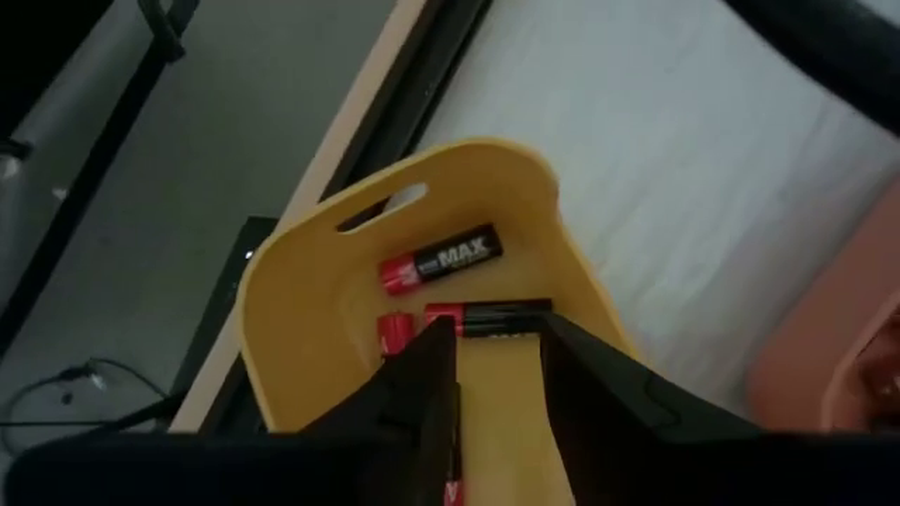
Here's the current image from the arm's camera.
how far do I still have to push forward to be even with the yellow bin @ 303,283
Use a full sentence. The approach-axis offset between the TCP and the yellow bin @ 303,283 is 4.9cm.
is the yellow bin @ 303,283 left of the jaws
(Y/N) Y
